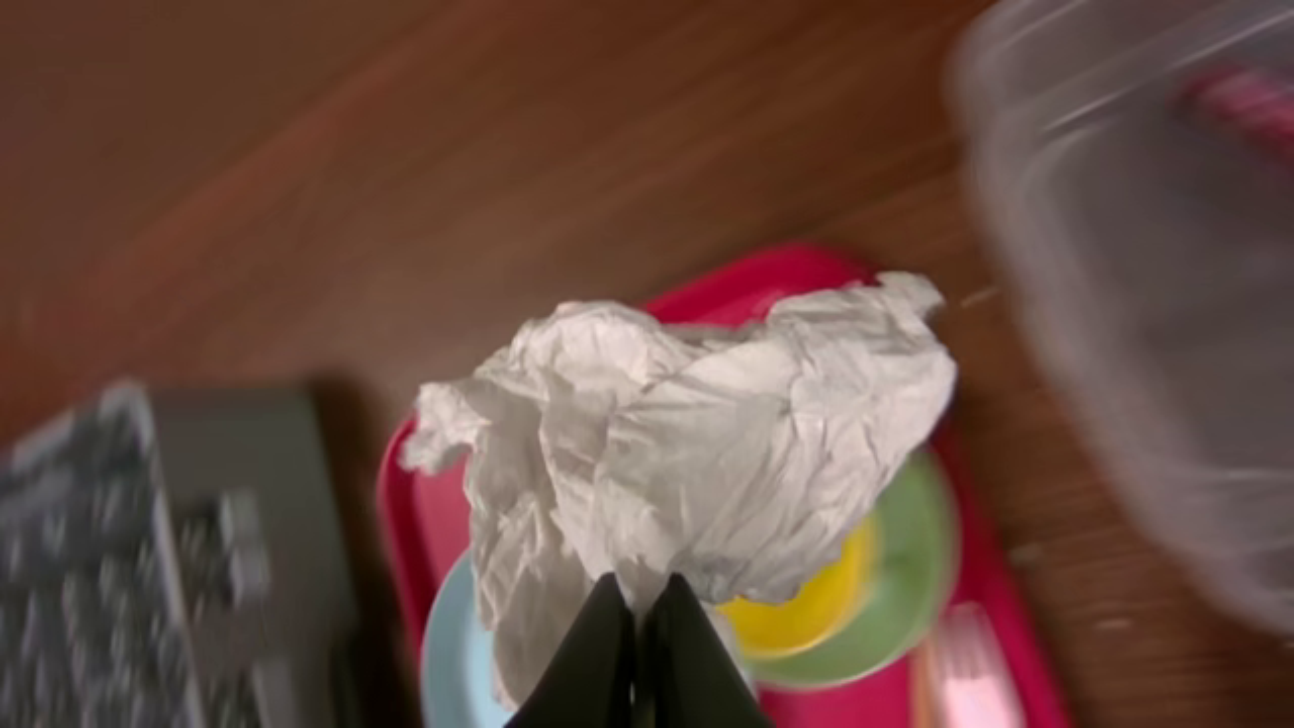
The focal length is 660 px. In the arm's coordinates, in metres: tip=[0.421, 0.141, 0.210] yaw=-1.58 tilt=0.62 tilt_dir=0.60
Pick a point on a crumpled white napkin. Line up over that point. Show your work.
Crumpled white napkin: pixel (688, 437)
Going straight down, the gripper lands at: (690, 567)
Gap right in the picture ~ -0.001 m
Gap up in the picture ~ 0.023 m
Picture right, in the arm's axes = (cos(yaw), sin(yaw)) = (cos(-1.58), sin(-1.58)) = (-0.009, -1.000)
Picture up, in the arm's axes = (-sin(yaw), cos(yaw)) = (1.000, -0.009)
Move = gap right * picture right + gap up * picture up = -0.001 * (-0.009, -1.000) + 0.023 * (1.000, -0.009) = (0.023, 0.001) m
New position = tip + move = (0.421, 0.141) + (0.023, 0.001) = (0.444, 0.142) m
Length of the move = sqrt(0.023**2 + 0.001**2) = 0.023 m
Already lined up (within 0.02 m)? 0.023 >= 0.02, so no
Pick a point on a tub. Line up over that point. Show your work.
Tub: pixel (1234, 102)
Going straight down, the gripper lands at: (690, 567)
Gap right in the picture ~ 0.150 m
Gap up in the picture ~ 0.142 m
Picture right, in the arm's axes = (cos(yaw), sin(yaw)) = (cos(-1.58), sin(-1.58)) = (-0.009, -1.000)
Picture up, in the arm's axes = (-sin(yaw), cos(yaw)) = (1.000, -0.009)
Move = gap right * picture right + gap up * picture up = 0.150 * (-0.009, -1.000) + 0.142 * (1.000, -0.009) = (0.141, -0.151) m
New position = tip + move = (0.421, 0.141) + (0.141, -0.151) = (0.562, -0.010) m
Length of the move = sqrt(0.141**2 + (-0.151)**2) = 0.207 m
Already lined up (within 0.02 m)? 0.207 >= 0.02, so no
